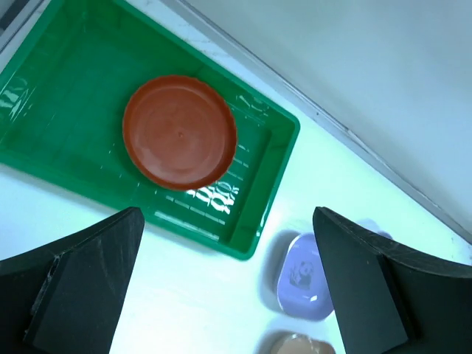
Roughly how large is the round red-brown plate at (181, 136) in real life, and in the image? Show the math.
Actual size ≈ 17.2 cm
Edge pixels: (179, 76), (179, 189)
Size in pixels = 189 - 76 = 113 px
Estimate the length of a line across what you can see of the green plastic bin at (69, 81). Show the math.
Actual size ≈ 24.3 cm
Edge pixels: (109, 206), (178, 38)
Size in pixels = √((178 - 109)² + (206 - 38)²) = 182 px
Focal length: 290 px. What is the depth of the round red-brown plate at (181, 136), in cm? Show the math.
Depth = focal length × actual size / size in pixels = 290 × 17.2 / 113 = 44.1 cm
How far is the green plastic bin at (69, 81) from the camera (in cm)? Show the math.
Depth = focal length × actual size / size in pixels = 290 × 24.3 / 182 = 38.7 cm
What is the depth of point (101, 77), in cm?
40.3
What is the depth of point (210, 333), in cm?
45.3
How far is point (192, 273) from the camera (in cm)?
44.5
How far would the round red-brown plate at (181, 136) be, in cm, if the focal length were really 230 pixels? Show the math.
Depth = focal length × actual size / size in pixels = 230 × 17.2 / 113 = 35.0 cm
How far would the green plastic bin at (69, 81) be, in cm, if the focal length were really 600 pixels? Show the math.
Depth = focal length × actual size / size in pixels = 600 × 24.3 / 182 = 80.1 cm
